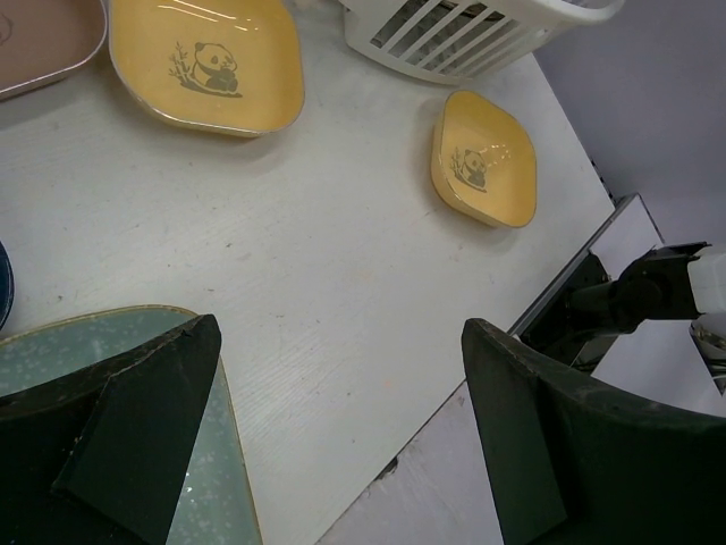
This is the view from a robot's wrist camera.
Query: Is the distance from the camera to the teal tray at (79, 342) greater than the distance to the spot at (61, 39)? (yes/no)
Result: No
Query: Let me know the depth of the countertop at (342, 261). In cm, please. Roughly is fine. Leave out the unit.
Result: 39
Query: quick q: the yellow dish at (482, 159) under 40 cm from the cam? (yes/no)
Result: No
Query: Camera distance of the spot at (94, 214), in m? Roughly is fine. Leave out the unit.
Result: 0.30
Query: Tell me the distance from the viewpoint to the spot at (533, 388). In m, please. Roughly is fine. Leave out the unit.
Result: 0.09
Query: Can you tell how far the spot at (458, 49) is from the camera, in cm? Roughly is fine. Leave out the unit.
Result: 45
